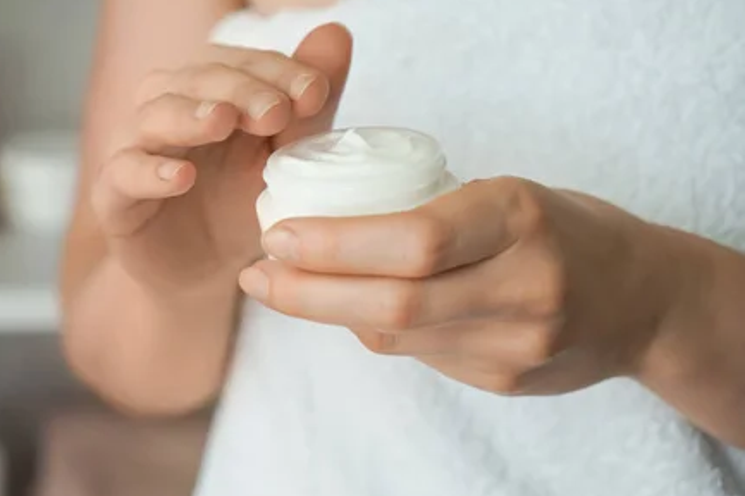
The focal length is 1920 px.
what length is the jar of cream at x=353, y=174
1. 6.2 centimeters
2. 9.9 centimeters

1.

